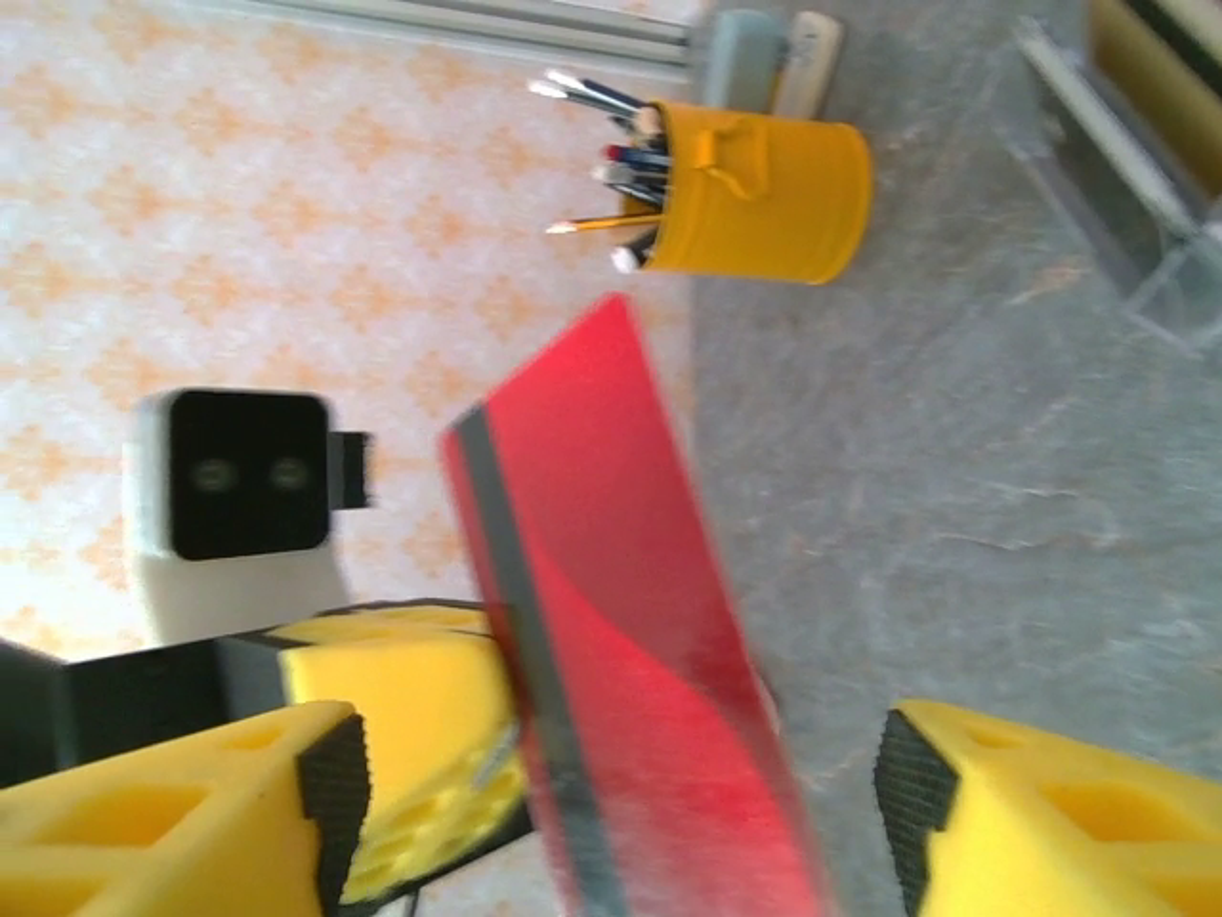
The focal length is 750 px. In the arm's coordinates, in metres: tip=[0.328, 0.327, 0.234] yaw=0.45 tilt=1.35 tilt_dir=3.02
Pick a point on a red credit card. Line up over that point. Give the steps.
Red credit card: pixel (669, 810)
Spot straight below the gripper: (700, 727)
Error right in the picture ≈ -0.006 m
Error up in the picture ≈ -0.013 m
Picture right, in the arm's axes = (cos(yaw), sin(yaw)) = (cos(0.45), sin(0.45)) = (0.900, 0.435)
Picture up, in the arm's axes = (-sin(yaw), cos(yaw)) = (-0.435, 0.900)
Move = error right × picture right + error up × picture up = -0.006 × (0.900, 0.435) + (-0.013) × (-0.435, 0.900) = (0.000, -0.014) m
New position = tip + move = (0.328, 0.327) + (0.000, -0.014) = (0.328, 0.313) m
Distance to move = √(0.000² + (-0.014)²) = 0.014 m
Lined up already (within 0.02 m)? 0.014 < 0.02, so yes
